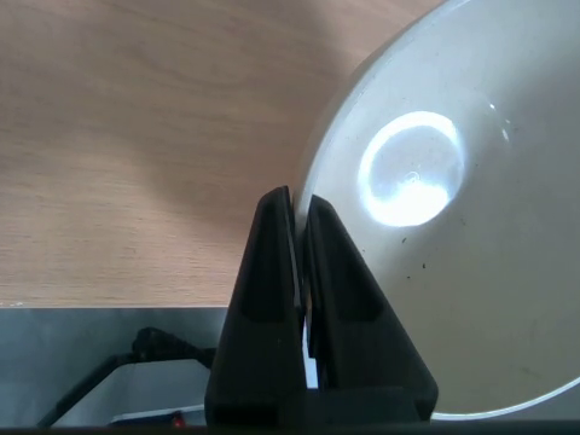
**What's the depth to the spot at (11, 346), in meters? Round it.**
0.73 meters.

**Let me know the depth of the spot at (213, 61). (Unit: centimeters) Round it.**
18 centimeters.

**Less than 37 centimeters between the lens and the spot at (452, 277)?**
Yes.

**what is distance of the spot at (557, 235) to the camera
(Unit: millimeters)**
164 millimeters.

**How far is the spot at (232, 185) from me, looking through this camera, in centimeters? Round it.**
18 centimeters.

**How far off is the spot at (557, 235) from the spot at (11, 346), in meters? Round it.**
0.91 meters.

